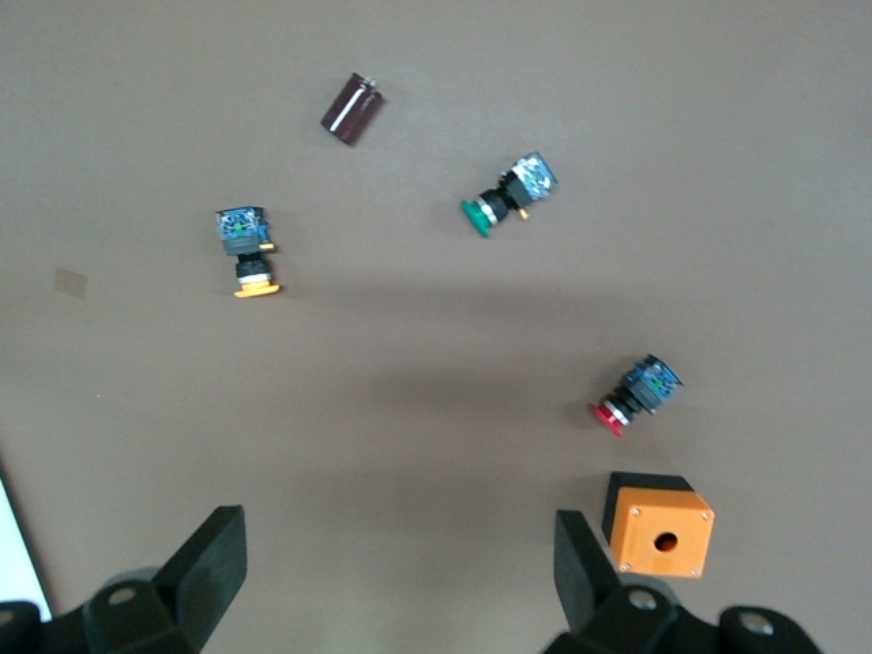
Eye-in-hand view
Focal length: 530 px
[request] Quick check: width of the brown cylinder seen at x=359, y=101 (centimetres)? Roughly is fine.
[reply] Maybe 3 centimetres.
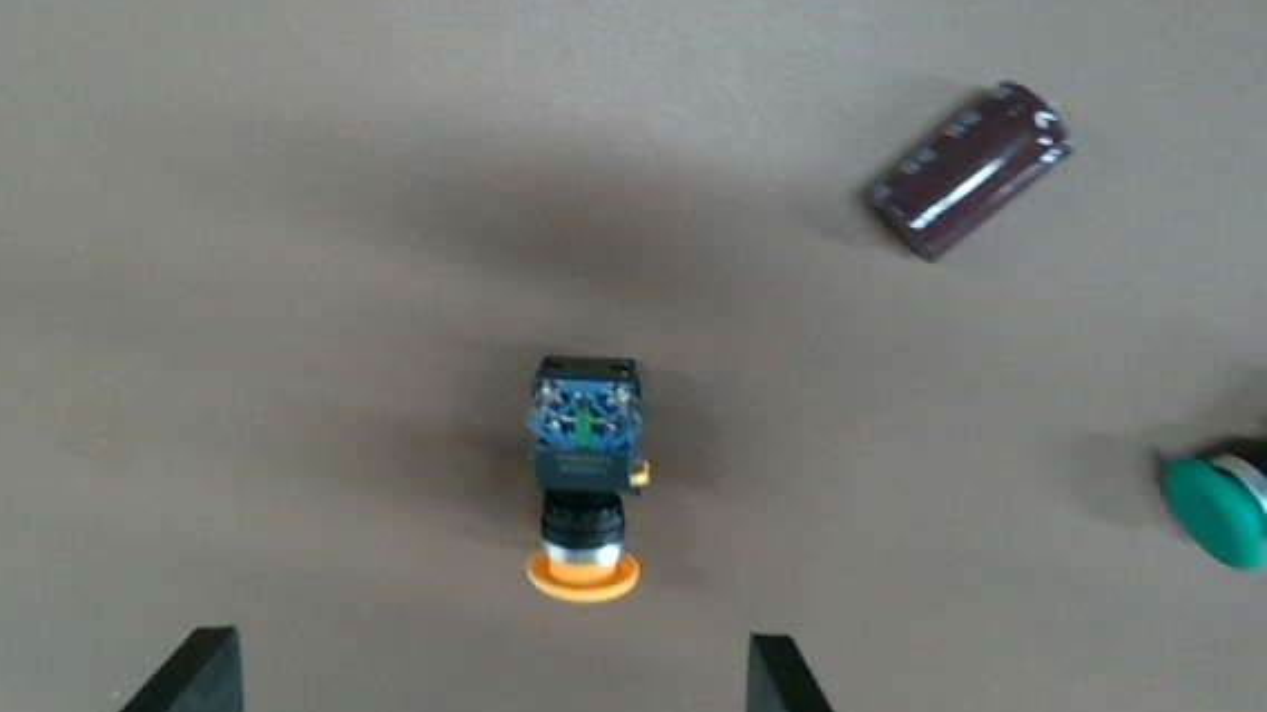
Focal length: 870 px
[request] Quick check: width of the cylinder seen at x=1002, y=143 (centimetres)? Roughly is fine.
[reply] Maybe 3 centimetres.
